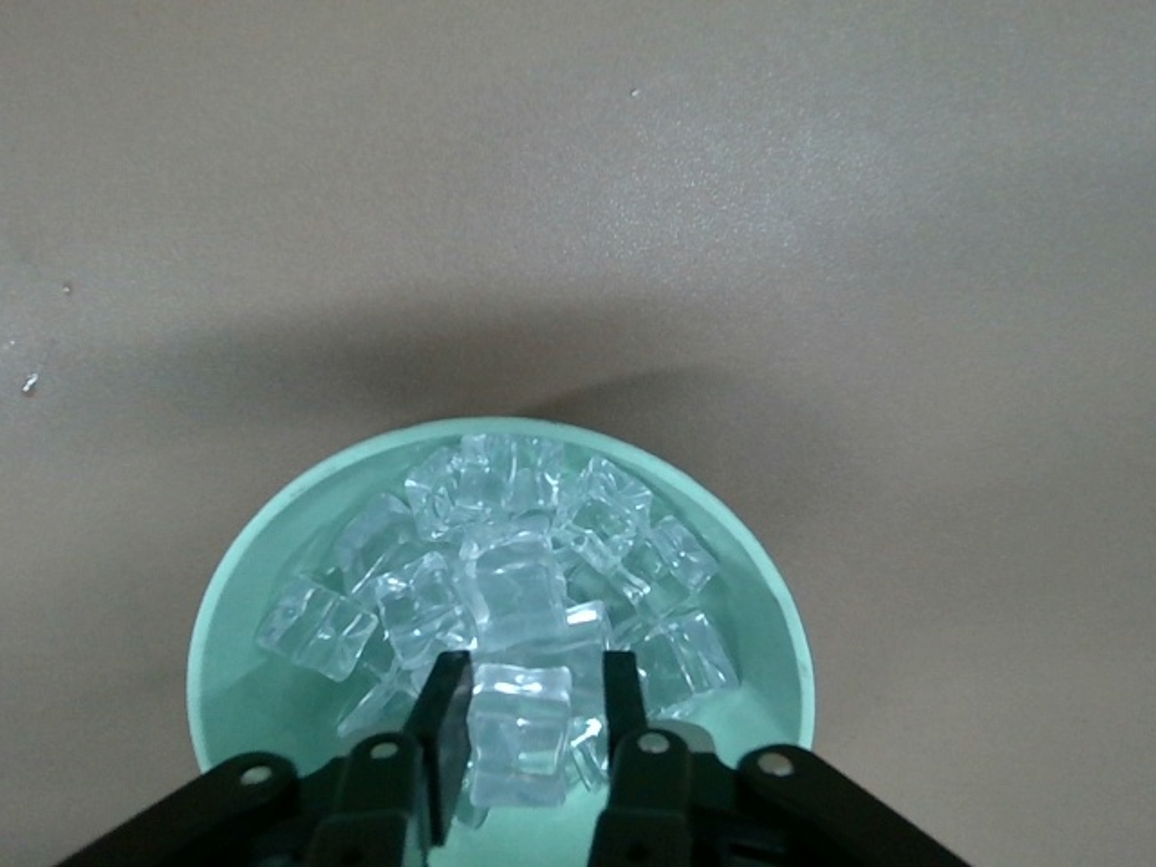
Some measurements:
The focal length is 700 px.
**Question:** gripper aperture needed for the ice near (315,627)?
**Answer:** 2.4 centimeters

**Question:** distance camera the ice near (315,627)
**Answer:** 16.8 centimeters

